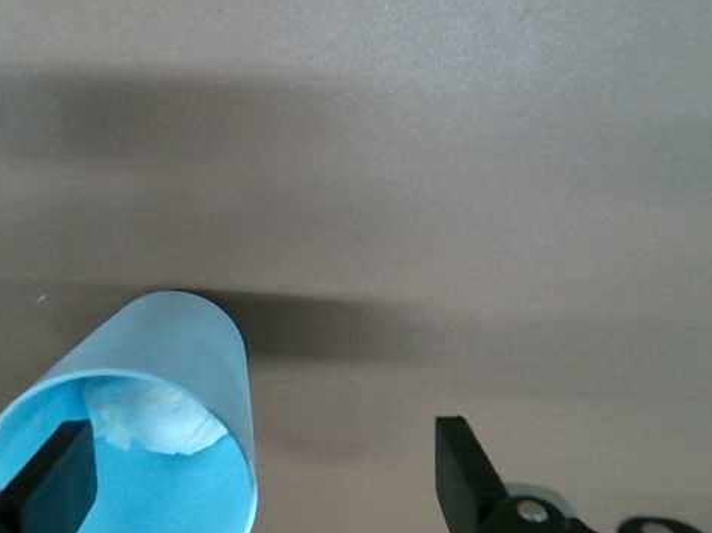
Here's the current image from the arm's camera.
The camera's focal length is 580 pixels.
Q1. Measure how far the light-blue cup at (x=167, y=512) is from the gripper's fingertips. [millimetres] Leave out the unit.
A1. 62

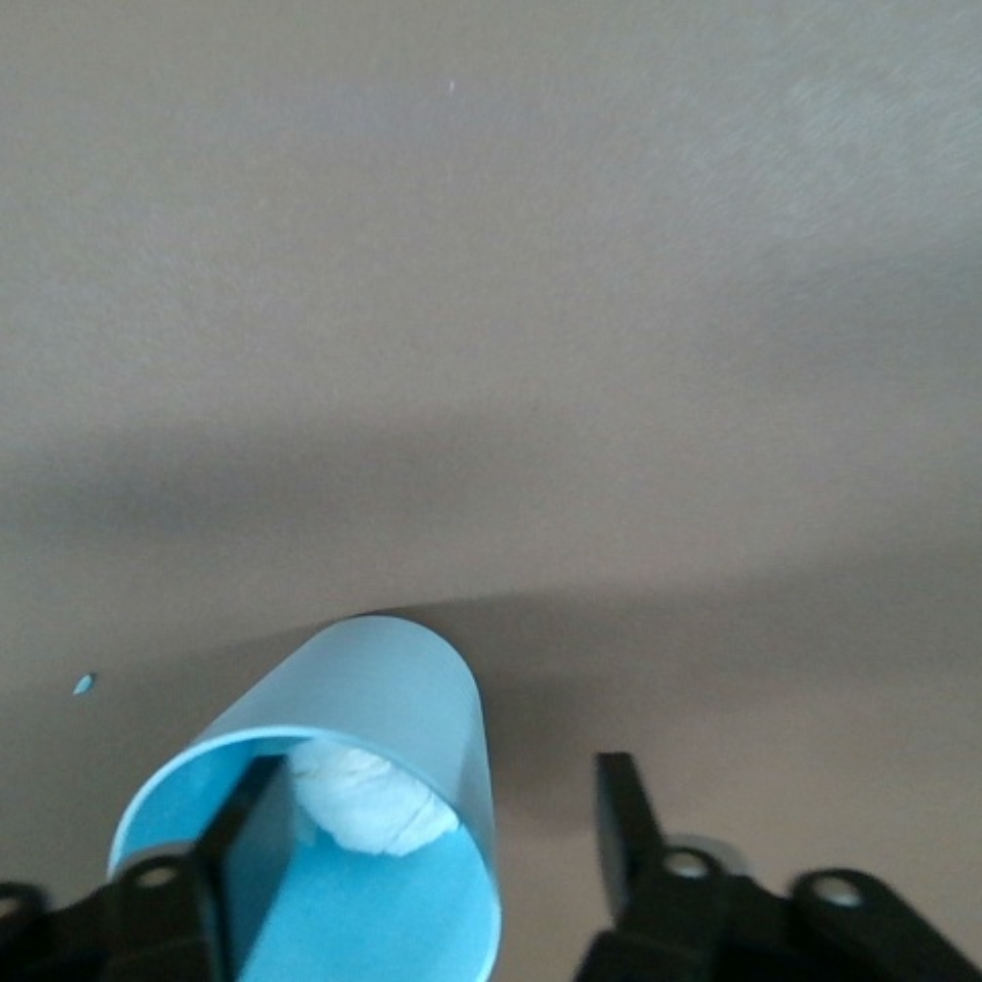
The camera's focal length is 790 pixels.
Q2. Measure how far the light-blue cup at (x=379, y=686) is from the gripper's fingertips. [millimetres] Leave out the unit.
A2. 24

